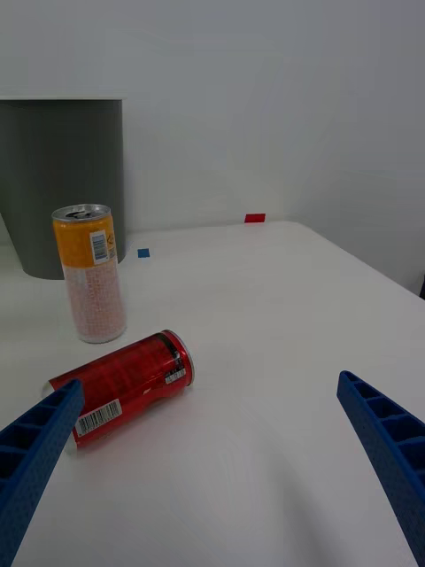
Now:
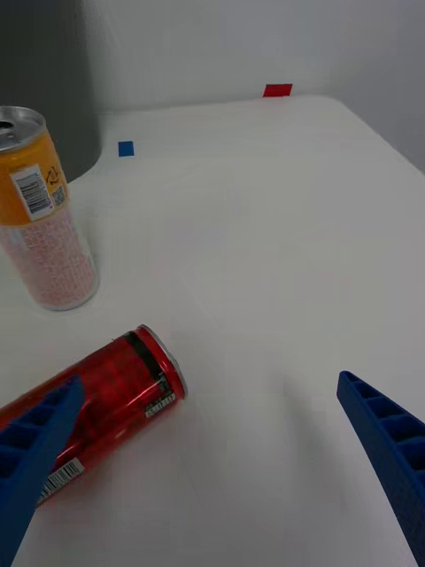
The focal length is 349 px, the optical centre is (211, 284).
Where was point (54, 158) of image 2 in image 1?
[112, 229]
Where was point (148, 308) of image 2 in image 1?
hidden
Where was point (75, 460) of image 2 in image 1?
[117, 401]
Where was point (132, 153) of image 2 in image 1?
[148, 255]
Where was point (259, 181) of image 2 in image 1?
[243, 269]
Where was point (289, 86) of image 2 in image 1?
[263, 215]
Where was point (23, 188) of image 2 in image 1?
[94, 242]
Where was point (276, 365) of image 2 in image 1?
[259, 371]
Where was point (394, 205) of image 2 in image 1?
[344, 281]
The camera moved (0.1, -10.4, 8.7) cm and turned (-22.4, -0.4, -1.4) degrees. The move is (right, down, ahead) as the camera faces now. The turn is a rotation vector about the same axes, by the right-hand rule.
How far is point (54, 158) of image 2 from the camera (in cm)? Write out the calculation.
Match in image 1: (112, 229)
Lens distortion: small
With the camera's turn undone = (112, 229) rotated by (22.4, 0.4, 1.4) degrees = (103, 69)
Parallax in y = 69 - 158 = -89 px
Pixels from centre = 69 - 284 = -215 px
Depth = (focal length * move down - pixels from centre * move ahead) / parallax = (349 * (-10.4) - (-215) * 8.7) / (-89) = (-3629.6 - (-1870.5)) / (-89) = -1759.1 / (-89) = 19.8 cm
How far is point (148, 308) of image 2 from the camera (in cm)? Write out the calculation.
Match in image 1: hidden, so can't triangulate
Depth ~ 27.2 cm
